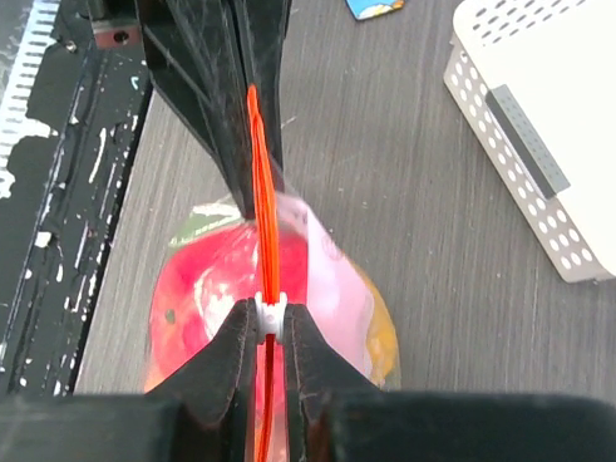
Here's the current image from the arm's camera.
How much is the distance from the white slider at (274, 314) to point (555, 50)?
39.7 cm
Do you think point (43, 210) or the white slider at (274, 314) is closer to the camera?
The white slider at (274, 314)
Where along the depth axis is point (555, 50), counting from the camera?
42.5 cm
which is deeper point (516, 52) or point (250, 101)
Point (516, 52)
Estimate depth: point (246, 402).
8.1 cm
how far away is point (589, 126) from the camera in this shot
40.7 cm
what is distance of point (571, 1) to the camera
40.2 cm
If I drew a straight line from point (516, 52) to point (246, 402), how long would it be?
42.7 cm
